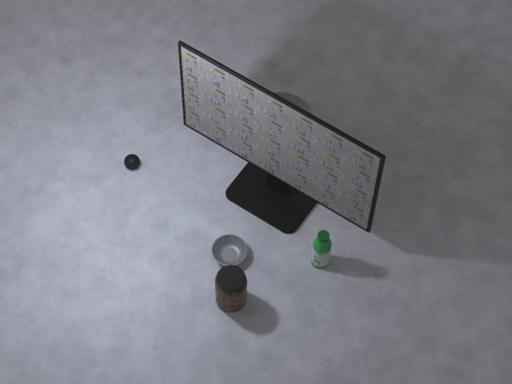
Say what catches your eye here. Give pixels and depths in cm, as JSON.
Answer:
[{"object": "bottle", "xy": [321, 250], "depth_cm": 292.3}, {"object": "bowl", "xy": [229, 250], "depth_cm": 303.1}]

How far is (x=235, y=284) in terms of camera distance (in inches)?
112.07

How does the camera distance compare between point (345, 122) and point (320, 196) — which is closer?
point (320, 196)

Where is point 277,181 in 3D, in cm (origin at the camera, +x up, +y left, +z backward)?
(2.8, -5.5, -306.9)

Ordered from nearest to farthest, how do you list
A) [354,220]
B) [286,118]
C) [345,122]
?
[286,118] → [354,220] → [345,122]

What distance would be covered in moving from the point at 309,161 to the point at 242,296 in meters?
0.370

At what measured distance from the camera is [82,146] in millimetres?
3190

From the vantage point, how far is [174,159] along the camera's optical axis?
3.172 m

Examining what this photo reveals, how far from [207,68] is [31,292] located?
72.6 cm

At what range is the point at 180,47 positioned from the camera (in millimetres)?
2827

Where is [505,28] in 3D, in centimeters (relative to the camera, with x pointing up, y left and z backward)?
(47.6, -72.5, -341.4)

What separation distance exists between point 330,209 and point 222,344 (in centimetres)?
43.9

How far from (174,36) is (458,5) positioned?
2.756ft

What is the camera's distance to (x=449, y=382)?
2858 mm

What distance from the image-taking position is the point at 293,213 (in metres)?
3.081

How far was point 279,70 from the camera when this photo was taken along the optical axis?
3328mm

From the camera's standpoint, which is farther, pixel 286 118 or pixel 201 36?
pixel 201 36

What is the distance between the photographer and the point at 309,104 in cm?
326.9
